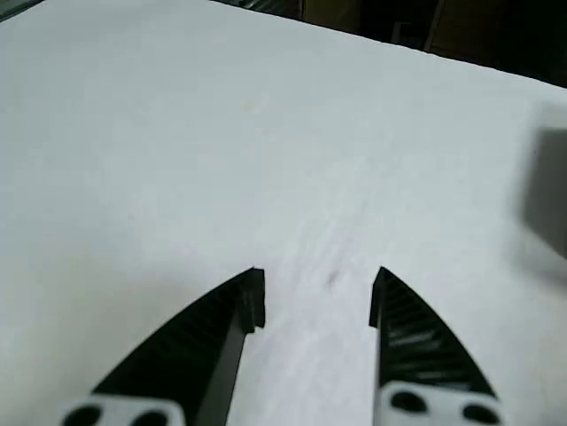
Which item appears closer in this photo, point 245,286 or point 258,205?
point 245,286

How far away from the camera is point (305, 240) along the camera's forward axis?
9.15 inches

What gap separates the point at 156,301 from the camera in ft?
0.666

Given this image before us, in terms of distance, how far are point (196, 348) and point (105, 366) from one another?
113 mm

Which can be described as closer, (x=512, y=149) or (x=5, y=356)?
(x=5, y=356)

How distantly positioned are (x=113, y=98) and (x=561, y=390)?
1.112 feet

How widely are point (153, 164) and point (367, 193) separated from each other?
0.143 metres

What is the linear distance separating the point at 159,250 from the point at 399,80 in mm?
264

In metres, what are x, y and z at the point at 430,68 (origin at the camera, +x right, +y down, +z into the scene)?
(0.139, -0.136, 0.380)

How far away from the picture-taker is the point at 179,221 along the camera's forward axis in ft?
0.779

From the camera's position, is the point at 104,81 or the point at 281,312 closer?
the point at 281,312

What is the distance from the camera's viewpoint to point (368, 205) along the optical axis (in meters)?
0.255

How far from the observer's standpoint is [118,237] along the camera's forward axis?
0.748ft

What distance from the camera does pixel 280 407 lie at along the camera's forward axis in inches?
6.80

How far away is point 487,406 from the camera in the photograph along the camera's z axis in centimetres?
7.3

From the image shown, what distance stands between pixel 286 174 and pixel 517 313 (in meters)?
0.155

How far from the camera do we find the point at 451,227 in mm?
247

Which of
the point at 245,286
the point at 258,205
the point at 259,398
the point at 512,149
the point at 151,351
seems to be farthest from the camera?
the point at 512,149

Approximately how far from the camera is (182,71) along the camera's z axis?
1.146ft

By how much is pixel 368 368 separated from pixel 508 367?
67 millimetres

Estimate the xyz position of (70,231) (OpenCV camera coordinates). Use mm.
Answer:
(-121, 11, 229)

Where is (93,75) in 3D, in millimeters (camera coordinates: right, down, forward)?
(-158, -114, 336)

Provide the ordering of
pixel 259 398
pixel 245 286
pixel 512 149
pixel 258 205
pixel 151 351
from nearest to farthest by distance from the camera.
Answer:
1. pixel 151 351
2. pixel 245 286
3. pixel 259 398
4. pixel 258 205
5. pixel 512 149
